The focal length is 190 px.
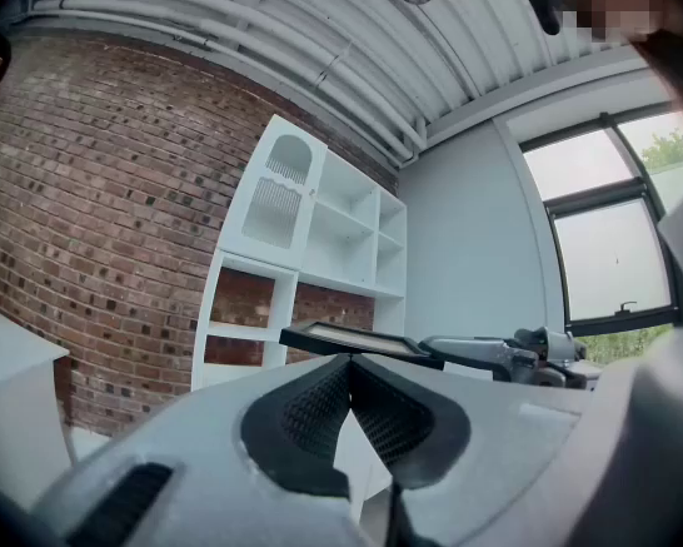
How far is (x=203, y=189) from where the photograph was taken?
0.75m

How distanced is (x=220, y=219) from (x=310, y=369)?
3.134 ft

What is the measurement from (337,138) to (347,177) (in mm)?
641

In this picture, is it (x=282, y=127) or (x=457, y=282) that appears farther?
(x=457, y=282)

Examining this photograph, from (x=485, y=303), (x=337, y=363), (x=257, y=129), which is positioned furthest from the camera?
(x=485, y=303)

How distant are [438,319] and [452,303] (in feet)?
0.50

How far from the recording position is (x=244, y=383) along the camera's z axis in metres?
0.07

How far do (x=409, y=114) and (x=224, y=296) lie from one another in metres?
2.09

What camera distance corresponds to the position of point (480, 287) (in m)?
1.06

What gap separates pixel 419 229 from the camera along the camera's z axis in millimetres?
1515

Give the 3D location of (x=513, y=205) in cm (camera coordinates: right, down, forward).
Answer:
(116.9, -45.0, 95.9)

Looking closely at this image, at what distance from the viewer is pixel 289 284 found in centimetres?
71.0

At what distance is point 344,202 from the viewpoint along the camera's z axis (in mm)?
1208

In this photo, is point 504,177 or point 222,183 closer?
point 222,183

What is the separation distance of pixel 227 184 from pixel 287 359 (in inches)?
37.47

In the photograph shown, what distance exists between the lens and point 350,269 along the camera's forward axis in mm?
1083

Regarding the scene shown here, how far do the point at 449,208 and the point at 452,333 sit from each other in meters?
0.96

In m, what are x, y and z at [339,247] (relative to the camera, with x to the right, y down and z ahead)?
(-0.012, -0.160, 1.139)

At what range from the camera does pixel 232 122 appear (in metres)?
0.82

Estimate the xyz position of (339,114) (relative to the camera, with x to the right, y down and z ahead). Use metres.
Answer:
(-0.024, -1.196, 1.157)

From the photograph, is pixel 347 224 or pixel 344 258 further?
pixel 344 258

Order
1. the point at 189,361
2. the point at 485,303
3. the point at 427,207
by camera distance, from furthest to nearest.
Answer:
the point at 427,207 > the point at 485,303 > the point at 189,361

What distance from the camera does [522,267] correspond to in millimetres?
882
